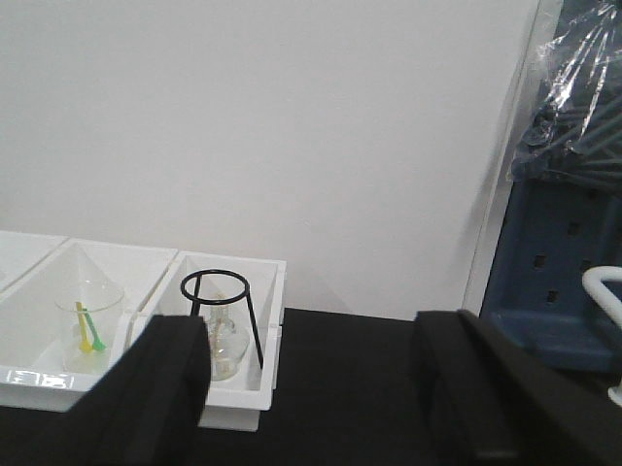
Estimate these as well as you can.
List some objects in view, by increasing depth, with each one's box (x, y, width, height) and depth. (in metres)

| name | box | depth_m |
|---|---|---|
| white plastic bin | [132, 251, 154, 180] | 0.495 |
| white plastic bin | [0, 240, 177, 171] | 0.498 |
| black metal ring stand | [181, 269, 82, 100] | 0.540 |
| clear plastic bag | [510, 3, 112, 192] | 0.591 |
| clear glass flask | [207, 305, 43, 76] | 0.597 |
| white plastic bin | [0, 230, 67, 63] | 0.700 |
| blue plastic crate | [481, 181, 141, 191] | 0.739 |

